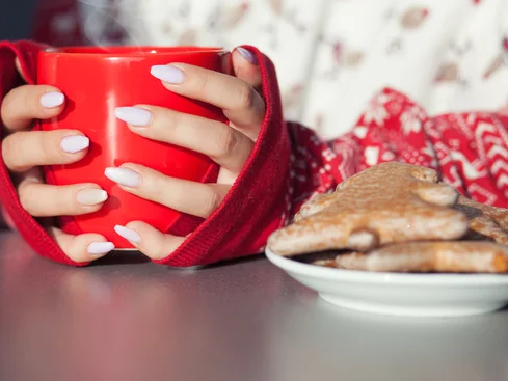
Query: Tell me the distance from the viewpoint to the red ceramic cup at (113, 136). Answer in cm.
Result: 64.3 cm
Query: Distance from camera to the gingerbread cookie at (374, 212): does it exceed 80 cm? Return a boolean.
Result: false
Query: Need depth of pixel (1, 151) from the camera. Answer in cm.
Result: 70.9 cm
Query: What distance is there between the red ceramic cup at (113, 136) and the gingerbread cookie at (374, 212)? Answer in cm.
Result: 15.1 cm
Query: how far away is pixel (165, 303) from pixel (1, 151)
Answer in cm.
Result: 15.3 cm
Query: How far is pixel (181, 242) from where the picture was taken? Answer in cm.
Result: 66.5 cm
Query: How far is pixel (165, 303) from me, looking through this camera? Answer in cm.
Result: 61.3 cm
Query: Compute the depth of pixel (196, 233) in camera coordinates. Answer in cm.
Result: 65.3 cm
